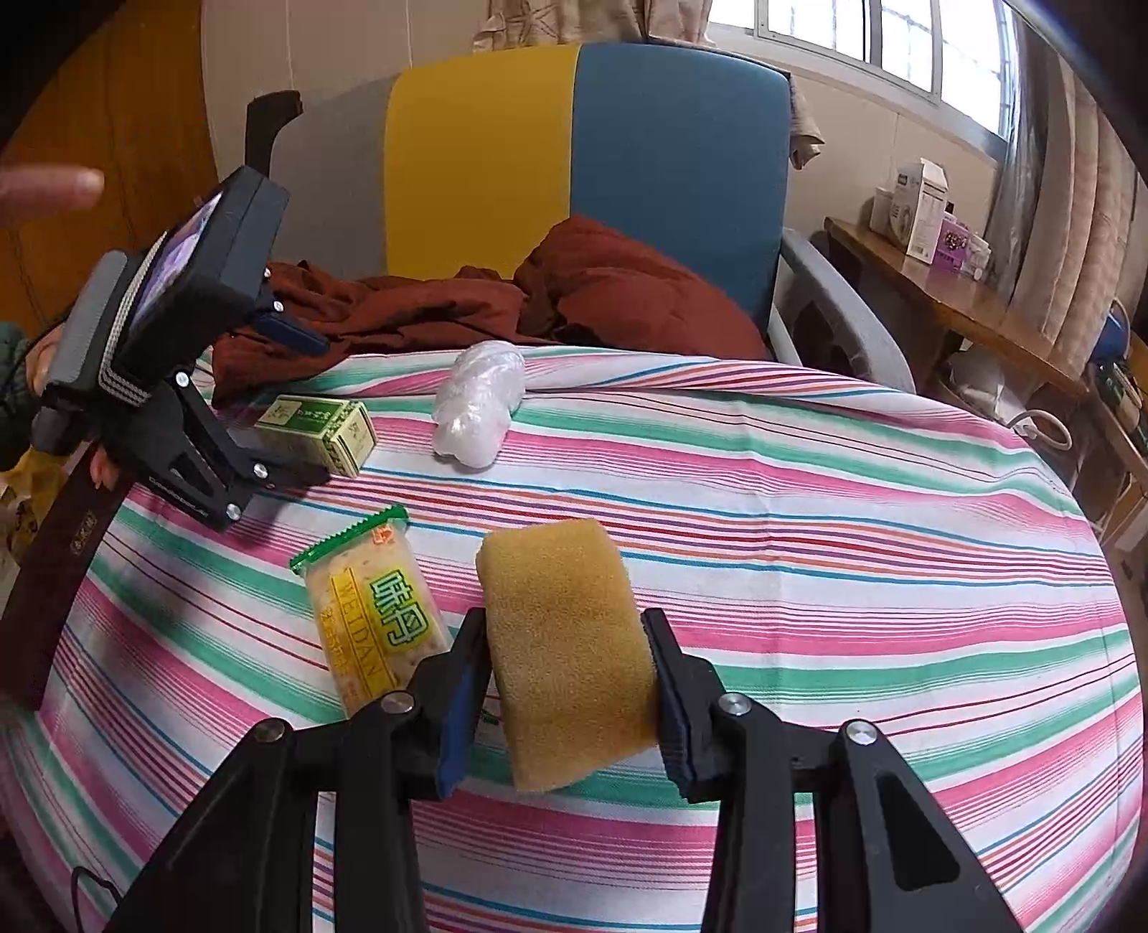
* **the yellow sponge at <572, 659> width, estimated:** 3.7 cm
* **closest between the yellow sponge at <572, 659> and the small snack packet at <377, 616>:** The yellow sponge
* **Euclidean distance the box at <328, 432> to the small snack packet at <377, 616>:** 11.0 cm
